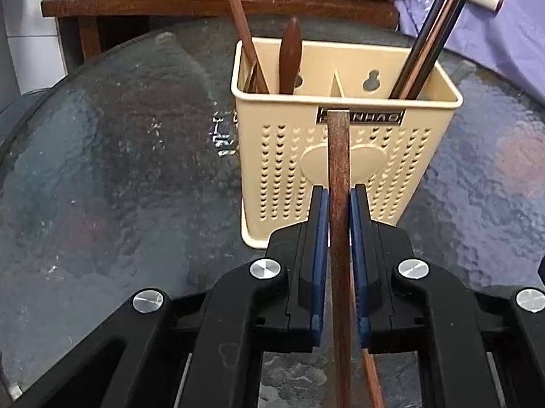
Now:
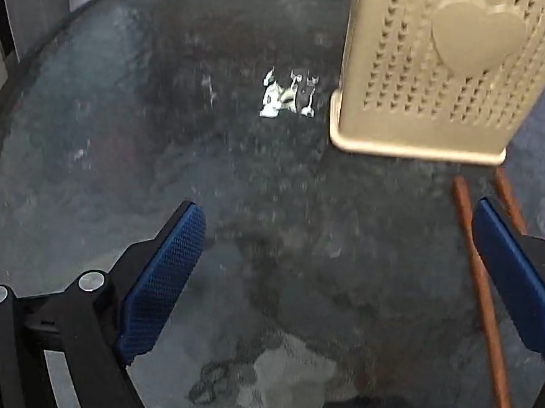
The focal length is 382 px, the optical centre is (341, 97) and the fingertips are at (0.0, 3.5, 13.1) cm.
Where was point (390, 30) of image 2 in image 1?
[267, 172]
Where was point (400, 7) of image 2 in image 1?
[271, 158]
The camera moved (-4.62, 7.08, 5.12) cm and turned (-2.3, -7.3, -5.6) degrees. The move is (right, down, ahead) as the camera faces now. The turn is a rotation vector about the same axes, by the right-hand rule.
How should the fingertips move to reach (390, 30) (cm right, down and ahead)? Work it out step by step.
In image 1: (267, 172)
Lens distortion: small
Without the rotation = (267, 172) rotated by (2.3, 7.3, 5.6) degrees = (311, 150)
Parallax in y = 150 - 30 = 120 px
Pixels from centre = 150 - 97 = 53 px
Depth = (focal length * move down - pixels from centre * move ahead) / parallax = (382 * 7.08 - 53 * 5.12) / 120 = (2704.56 - 271.36) / 120 = 2433.2 / 120 = 20.3 cm
Right of the camera = (x - centre x) * depth / focal length = (390 - 341) * 20.3 / 382 = 2.6 cm
Down from the camera = (y - centre y) * depth / focal length = (30 - 97) * 20.3 / 382 = -3.6 cm
Offset = (right, down, depth) - fingertips = (2.6, -3.6, 20.3) - (0.0, 3.5, 13.1) = (2.6, -7.1, 7.2) cm
Between the fingers? no
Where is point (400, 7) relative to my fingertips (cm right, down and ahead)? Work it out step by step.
In image 1: (271, 158)
Lens distortion: small
Without the rotation = (271, 158) rotated by (2.3, 7.3, 5.6) degrees = (316, 137)
Parallax in y = 137 - 7 = 130 px
Pixels from centre = 137 - 97 = 40 px
Depth = (focal length * move down - pixels from centre * move ahead) / parallax = (382 * 7.08 - 40 * 5.12) / 130 = (2704.56 - 204.8) / 130 = 2499.76 / 130 = 19.2 cm
Right of the camera ≈ 3.1 cm
Down from the camera ≈ -4.7 cm
Offset = (right, down, depth) - fingertips = (3.1, -4.7, 19.2) - (0.0, 3.5, 13.1) = (3.1, -8.2, 6.1) cm
Between the fingers? no
